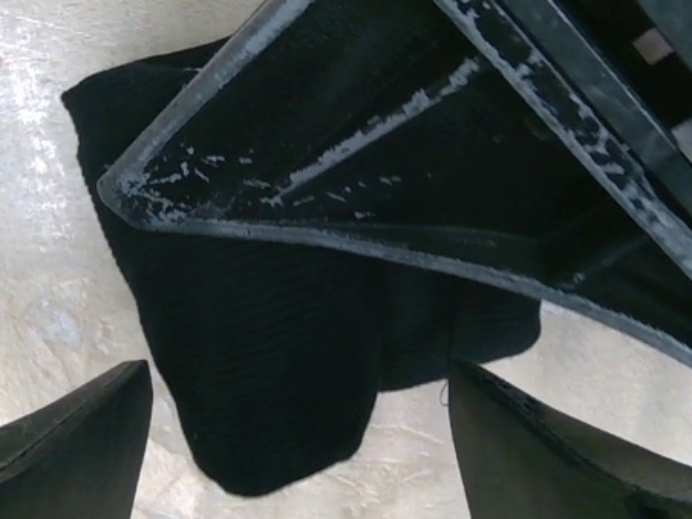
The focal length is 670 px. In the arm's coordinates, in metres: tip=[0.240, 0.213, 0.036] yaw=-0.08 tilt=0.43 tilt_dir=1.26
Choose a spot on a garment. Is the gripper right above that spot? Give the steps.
Garment: pixel (290, 328)
Spot straight below the gripper: (298, 371)
Offset right in the image ≈ -0.002 m
Offset up in the image ≈ 0.011 m
Image right, in the arm's axes = (cos(yaw), sin(yaw)) = (cos(-0.08), sin(-0.08)) = (0.997, -0.080)
Image up, in the arm's axes = (-sin(yaw), cos(yaw)) = (0.080, 0.997)
Move = offset right × image right + offset up × image up = -0.002 × (0.997, -0.080) + 0.011 × (0.080, 0.997) = (-0.001, 0.011) m
Goal = tip + move = (0.240, 0.213) + (-0.001, 0.011) = (0.239, 0.224) m
Length of the move = √((-0.001)² + 0.011²) = 0.011 m
Lined up (within 0.02 m)? 0.011 < 0.02, so yes
